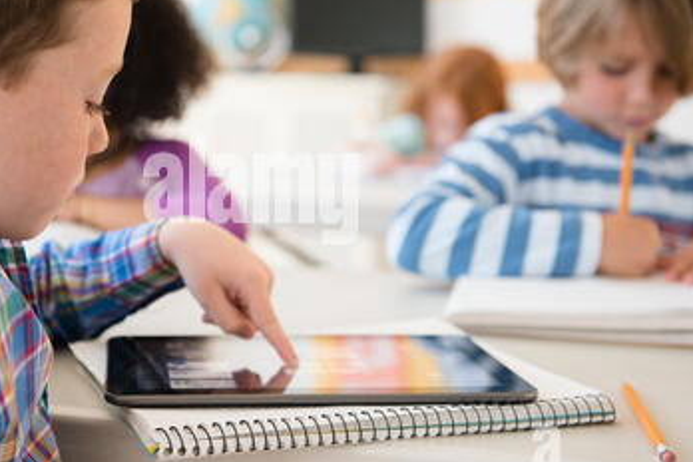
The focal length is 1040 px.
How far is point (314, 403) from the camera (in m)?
0.555
